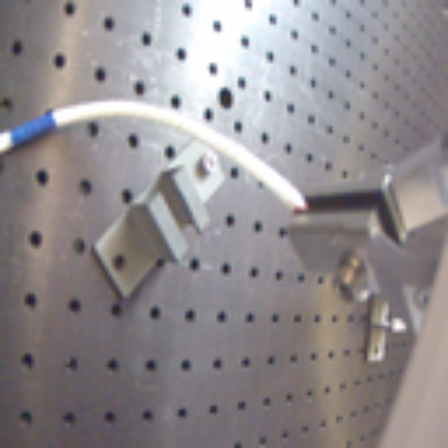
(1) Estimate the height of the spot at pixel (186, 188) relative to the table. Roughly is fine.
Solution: Roughly 1 inch
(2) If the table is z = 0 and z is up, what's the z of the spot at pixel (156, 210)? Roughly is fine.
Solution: Roughly 1 inch
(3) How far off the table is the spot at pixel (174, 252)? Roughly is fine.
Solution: Roughly 1 inch
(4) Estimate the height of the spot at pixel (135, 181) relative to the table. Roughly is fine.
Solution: Roughly 0 inches
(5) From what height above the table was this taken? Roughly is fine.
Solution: Roughly 8 inches
